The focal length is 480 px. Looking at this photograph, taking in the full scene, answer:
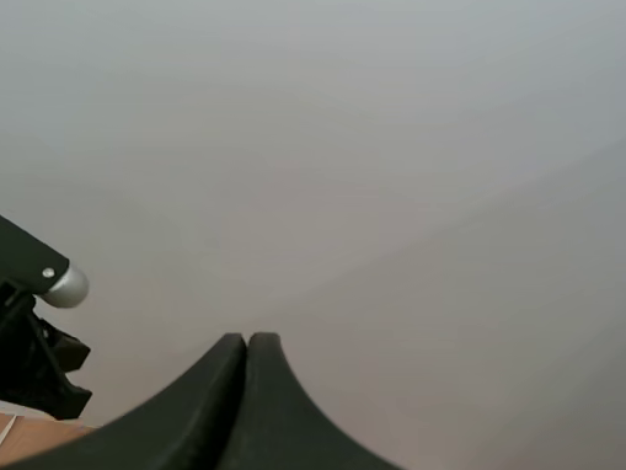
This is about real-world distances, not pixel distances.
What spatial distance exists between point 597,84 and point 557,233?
138 millimetres

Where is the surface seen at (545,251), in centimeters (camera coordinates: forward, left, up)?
(46.1, -22.3, -1.6)

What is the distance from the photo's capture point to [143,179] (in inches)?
18.40

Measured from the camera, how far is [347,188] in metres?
0.449

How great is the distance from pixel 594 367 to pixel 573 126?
286 mm

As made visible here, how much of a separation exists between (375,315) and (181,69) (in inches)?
12.51

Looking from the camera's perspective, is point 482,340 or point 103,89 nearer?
point 103,89

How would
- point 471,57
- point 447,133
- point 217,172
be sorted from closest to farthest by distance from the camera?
point 471,57 → point 447,133 → point 217,172

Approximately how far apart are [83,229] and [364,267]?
30.4cm

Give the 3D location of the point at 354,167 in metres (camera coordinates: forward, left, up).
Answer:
(0.438, -0.038, 0.062)

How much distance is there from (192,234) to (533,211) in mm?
333

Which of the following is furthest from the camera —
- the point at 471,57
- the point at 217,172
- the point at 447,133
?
the point at 217,172

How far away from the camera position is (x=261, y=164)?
1.462 ft

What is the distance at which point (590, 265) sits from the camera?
464 mm

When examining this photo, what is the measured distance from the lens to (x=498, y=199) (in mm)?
439

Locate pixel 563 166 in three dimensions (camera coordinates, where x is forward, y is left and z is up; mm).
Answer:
(416, -219, 60)

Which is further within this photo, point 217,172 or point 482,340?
point 482,340

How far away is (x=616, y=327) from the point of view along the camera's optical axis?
49.8cm

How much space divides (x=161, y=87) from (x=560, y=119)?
34.3 centimetres

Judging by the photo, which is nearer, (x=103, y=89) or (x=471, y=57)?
(x=471, y=57)

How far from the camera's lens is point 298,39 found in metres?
0.385

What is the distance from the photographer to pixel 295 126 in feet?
1.387

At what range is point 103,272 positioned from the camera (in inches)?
21.15
